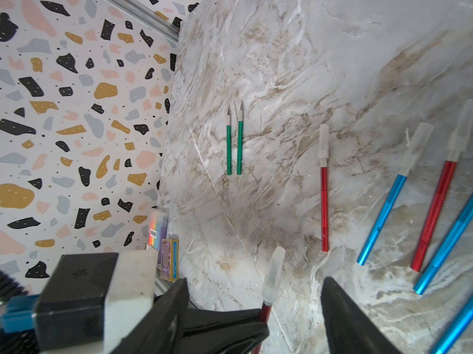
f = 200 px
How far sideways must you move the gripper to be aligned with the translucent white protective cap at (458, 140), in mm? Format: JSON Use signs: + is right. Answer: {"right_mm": 165}
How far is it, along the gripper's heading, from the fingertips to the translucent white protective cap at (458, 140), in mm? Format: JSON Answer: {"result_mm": 96}
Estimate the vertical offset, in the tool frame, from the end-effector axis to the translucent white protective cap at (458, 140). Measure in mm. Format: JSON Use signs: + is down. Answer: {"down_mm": -39}
